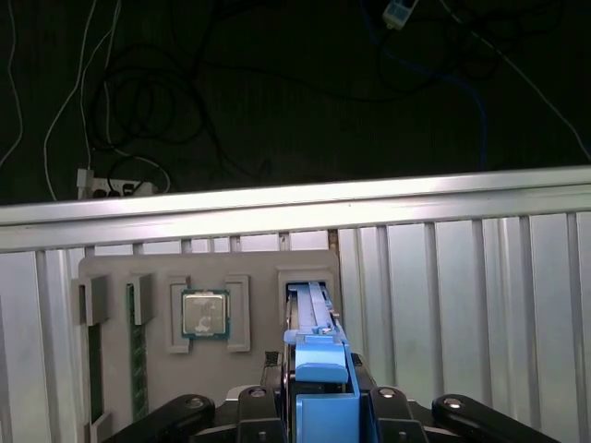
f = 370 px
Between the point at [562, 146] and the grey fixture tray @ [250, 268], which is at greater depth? The point at [562, 146].
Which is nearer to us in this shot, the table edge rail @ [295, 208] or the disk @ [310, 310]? The disk.
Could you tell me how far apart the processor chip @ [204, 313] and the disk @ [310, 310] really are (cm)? Approx. 12.0 cm.
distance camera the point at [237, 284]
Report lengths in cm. Approx. 28.4 cm.
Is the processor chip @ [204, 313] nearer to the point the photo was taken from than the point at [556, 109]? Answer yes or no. Yes.
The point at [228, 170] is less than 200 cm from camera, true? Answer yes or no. Yes.
